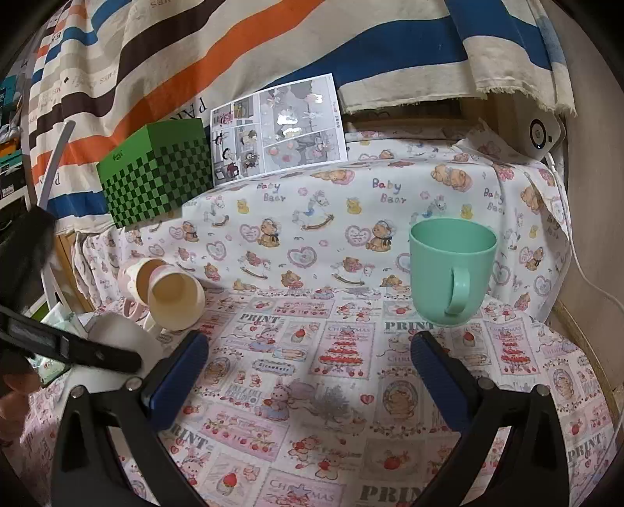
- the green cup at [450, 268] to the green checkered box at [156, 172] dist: 0.355m.
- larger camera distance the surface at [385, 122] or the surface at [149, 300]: The surface at [385, 122].
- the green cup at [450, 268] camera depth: 0.170m.
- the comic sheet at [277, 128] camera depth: 0.329m.
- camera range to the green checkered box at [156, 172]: 0.256m.
